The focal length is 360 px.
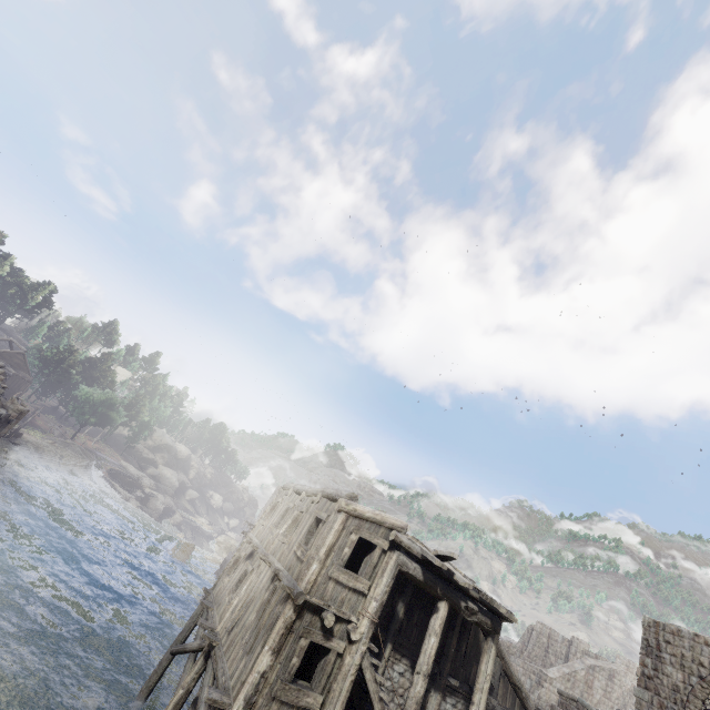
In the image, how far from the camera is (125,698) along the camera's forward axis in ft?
49.2

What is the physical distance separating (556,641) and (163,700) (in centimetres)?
4412

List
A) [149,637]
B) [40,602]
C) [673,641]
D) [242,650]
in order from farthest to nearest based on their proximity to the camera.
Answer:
[149,637], [40,602], [673,641], [242,650]

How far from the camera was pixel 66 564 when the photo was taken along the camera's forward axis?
23844mm

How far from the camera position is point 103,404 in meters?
65.2

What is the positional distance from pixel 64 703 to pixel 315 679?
11.1 meters

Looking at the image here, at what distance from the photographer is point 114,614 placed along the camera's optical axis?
21219mm

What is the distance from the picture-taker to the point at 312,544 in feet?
35.7

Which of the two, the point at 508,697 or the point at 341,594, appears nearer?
the point at 341,594

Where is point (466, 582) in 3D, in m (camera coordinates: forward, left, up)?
(10.62, -3.33, -6.82)

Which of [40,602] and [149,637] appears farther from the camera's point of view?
[149,637]

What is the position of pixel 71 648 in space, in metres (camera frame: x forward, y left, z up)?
(16.19, 12.92, -13.38)

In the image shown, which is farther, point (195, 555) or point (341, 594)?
point (195, 555)

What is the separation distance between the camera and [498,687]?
1333cm

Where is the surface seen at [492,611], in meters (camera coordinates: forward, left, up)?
(11.68, -4.51, -8.45)

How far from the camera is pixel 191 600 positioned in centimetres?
2995

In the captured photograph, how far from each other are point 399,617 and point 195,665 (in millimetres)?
7083

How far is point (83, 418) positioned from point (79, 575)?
165ft

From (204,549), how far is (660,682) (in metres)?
55.8

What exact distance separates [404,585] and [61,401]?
89.4m

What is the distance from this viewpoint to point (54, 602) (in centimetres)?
1888

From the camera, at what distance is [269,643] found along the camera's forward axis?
9148 mm

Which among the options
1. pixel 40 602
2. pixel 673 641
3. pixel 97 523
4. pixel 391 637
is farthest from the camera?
pixel 97 523
